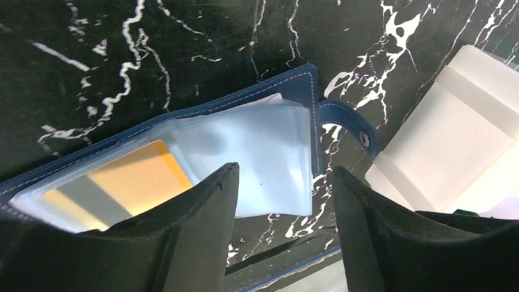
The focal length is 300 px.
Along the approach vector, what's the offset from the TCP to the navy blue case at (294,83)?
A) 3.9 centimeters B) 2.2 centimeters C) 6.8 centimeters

A

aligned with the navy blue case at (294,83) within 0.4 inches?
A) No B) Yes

A

